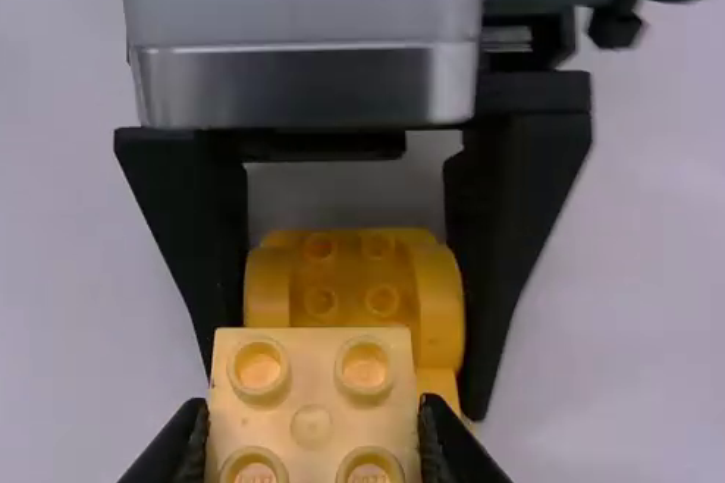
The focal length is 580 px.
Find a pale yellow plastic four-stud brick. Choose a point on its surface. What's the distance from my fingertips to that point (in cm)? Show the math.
Where the fingertips would meet: pixel (317, 430), depth ≈ 9.5 cm
Pale yellow plastic four-stud brick: pixel (374, 278), depth ≈ 15.1 cm
Ahead = object depth - fingertip depth = 15.1 - 9.5 = 5.6 cm
Right of the fingertips ≈ 1.5 cm
Down from the fingertips ≈ -2.0 cm
Distance = √(ahead² + right² + down²) = √(5.6² + 1.5² + (-2.0)²) = 6.1 cm
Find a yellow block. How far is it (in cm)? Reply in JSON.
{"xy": [313, 480], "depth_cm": 8.4}
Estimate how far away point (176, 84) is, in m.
0.083
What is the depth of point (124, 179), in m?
0.204
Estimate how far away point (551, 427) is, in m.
0.157
